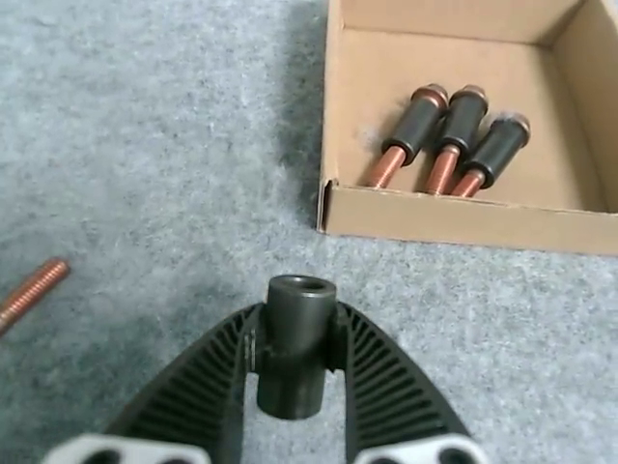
distance from camera to the surface at (133, 97), in centimetres? Digits only.
23.3
distance from camera to the sleeve @ (294, 353), in centimetres? Digits only.
11.6
distance from camera to the surface at (492, 140), in centimetres? Digits only.
21.4
